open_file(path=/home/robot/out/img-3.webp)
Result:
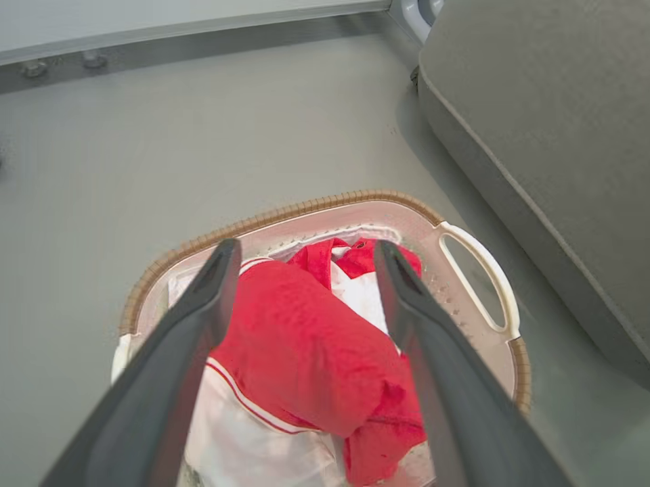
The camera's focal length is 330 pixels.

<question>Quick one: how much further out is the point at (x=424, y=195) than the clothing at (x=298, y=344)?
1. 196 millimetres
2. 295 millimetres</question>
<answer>2.</answer>
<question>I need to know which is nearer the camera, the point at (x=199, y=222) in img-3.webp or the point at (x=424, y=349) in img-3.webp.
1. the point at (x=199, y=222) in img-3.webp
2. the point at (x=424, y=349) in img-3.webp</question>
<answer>2.</answer>
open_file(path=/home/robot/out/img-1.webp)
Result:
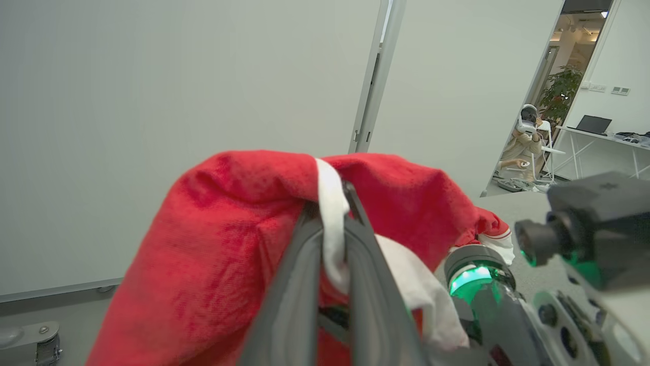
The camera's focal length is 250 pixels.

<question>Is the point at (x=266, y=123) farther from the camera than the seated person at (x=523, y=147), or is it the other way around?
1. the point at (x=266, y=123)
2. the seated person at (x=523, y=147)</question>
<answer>2.</answer>
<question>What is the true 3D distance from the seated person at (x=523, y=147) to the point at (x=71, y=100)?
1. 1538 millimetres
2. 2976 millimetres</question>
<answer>2.</answer>
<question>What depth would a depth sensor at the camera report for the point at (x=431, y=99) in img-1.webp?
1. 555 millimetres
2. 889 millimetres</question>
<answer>2.</answer>
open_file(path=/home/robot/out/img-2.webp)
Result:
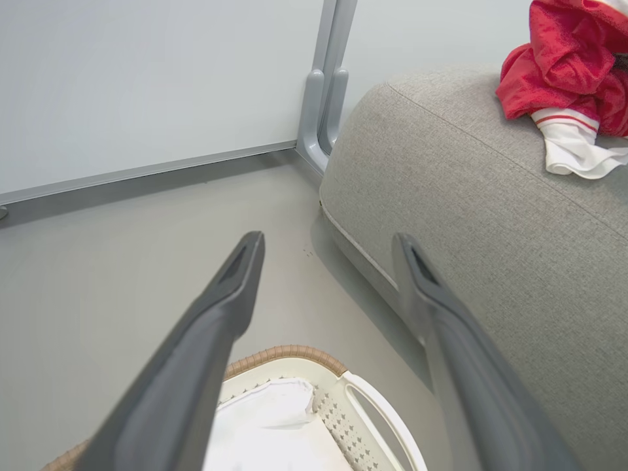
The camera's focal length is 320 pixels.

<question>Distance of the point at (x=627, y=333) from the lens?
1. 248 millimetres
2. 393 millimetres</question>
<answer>1.</answer>
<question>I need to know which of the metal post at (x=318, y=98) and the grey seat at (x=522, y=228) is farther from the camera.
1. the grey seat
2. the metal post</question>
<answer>2.</answer>
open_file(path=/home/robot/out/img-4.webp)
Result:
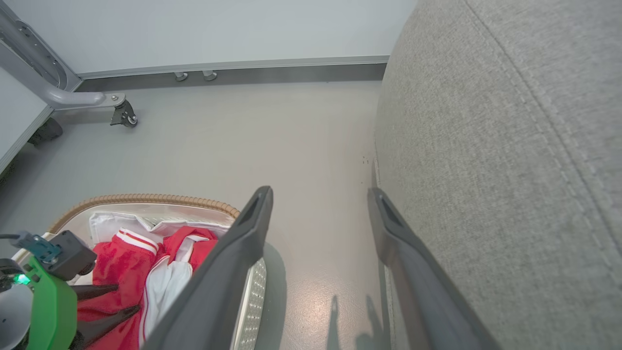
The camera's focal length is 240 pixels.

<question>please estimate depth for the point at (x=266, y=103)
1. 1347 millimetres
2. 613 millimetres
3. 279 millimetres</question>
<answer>2.</answer>
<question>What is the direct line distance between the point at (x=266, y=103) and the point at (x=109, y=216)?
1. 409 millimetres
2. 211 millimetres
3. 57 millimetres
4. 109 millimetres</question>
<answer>1.</answer>
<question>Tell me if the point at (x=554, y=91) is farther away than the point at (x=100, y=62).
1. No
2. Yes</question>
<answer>1.</answer>
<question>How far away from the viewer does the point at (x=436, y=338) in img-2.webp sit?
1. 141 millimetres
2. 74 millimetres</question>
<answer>2.</answer>
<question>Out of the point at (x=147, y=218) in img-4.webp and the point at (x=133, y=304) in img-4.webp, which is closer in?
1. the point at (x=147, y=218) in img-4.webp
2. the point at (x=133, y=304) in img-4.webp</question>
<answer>2.</answer>
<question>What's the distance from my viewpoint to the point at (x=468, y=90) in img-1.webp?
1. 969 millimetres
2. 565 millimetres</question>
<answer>1.</answer>
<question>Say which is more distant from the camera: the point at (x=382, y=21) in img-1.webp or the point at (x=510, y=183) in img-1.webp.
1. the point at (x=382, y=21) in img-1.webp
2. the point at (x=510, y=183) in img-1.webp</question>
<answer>2.</answer>
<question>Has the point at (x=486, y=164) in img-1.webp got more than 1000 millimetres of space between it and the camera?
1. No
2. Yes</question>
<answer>2.</answer>
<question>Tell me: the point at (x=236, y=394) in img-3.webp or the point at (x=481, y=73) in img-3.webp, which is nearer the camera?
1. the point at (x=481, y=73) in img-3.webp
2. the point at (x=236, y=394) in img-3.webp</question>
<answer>2.</answer>
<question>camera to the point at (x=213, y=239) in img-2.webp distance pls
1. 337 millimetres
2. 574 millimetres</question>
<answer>2.</answer>
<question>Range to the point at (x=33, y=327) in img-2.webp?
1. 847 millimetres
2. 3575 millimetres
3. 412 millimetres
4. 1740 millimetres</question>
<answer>3.</answer>
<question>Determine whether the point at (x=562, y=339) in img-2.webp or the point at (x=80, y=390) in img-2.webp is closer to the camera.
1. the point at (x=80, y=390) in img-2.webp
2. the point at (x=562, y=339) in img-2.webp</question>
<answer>2.</answer>
